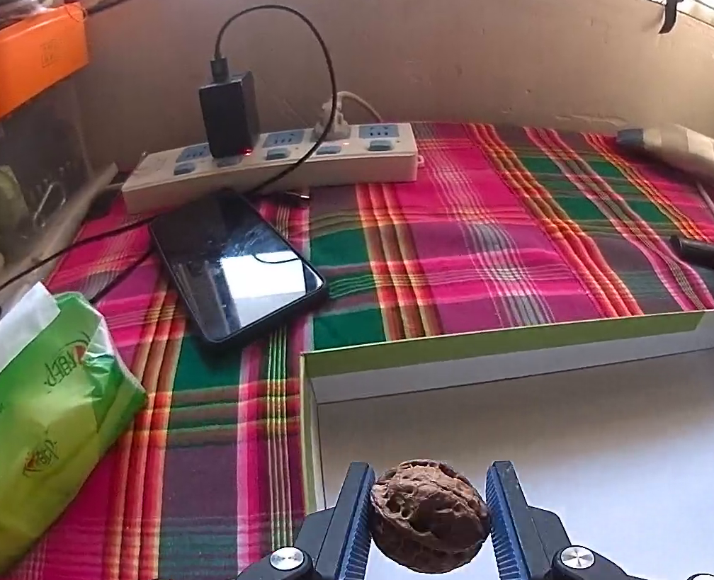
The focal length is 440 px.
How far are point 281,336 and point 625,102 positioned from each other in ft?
1.70

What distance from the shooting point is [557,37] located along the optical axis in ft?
1.34

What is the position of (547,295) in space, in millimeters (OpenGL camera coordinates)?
(109, -1, -236)

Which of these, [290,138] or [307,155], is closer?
[307,155]

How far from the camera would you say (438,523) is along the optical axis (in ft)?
0.30

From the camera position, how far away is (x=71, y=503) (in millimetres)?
159

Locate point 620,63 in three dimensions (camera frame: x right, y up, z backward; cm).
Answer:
(30.4, 30.1, -41.9)

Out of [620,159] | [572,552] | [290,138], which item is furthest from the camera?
[620,159]

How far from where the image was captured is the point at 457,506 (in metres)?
0.09

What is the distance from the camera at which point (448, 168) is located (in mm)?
367

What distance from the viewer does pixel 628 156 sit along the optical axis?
411 mm

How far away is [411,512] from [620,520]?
0.358 ft

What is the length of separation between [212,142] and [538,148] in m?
0.31

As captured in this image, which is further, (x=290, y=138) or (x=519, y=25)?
(x=519, y=25)

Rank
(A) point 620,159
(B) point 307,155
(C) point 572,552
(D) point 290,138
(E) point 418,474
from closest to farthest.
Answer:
(C) point 572,552, (E) point 418,474, (B) point 307,155, (D) point 290,138, (A) point 620,159

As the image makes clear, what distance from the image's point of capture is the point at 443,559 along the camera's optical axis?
91 millimetres

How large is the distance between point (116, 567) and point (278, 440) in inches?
3.80

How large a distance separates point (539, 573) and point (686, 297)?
26.3 cm

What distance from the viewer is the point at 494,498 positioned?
0.304 feet

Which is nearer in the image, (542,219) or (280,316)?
(280,316)

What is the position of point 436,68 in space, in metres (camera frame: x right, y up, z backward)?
(0.078, 0.254, -0.443)

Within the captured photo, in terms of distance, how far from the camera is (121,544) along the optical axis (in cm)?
14.5

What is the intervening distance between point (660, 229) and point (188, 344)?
359 millimetres
